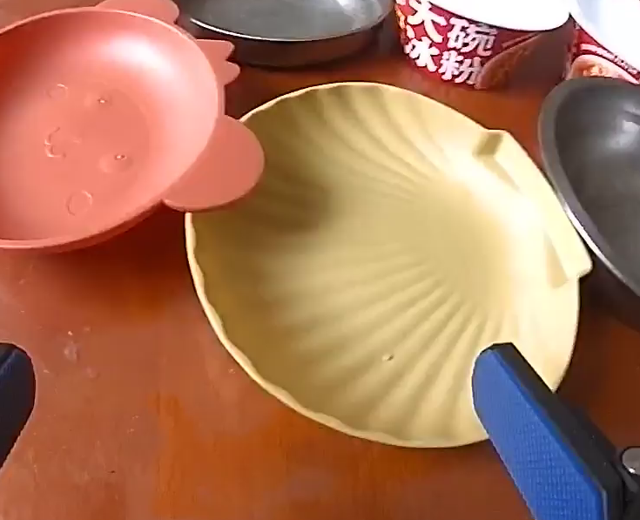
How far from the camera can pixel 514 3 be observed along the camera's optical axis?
0.286m

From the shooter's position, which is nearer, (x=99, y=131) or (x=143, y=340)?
(x=143, y=340)

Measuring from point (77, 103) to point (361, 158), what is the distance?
0.135 metres

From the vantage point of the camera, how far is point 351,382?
0.556 feet

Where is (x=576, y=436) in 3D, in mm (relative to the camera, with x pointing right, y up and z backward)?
(45, -31, -82)

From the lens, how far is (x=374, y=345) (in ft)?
0.592

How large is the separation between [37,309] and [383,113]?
0.163m

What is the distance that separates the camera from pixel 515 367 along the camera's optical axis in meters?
0.104

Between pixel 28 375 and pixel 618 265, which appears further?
pixel 618 265

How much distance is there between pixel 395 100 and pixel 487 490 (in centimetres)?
16.1

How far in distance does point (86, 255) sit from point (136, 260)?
0.065 ft

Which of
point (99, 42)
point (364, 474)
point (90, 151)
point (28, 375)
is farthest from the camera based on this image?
point (99, 42)

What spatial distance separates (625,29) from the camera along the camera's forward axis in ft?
0.968

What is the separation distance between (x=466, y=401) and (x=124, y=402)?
11.0cm

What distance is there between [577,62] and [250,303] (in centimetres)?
23.2

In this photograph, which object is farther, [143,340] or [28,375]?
[143,340]

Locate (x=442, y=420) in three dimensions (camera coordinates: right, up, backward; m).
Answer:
(0.039, -0.050, -0.160)

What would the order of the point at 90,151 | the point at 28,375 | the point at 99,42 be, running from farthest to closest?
the point at 99,42, the point at 90,151, the point at 28,375

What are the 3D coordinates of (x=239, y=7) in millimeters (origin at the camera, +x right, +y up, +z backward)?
(-46, 152, -295)

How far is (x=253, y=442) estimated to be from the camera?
161mm

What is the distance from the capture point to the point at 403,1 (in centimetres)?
25.5

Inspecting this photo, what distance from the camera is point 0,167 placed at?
0.199 meters

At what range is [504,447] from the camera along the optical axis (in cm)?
10.2
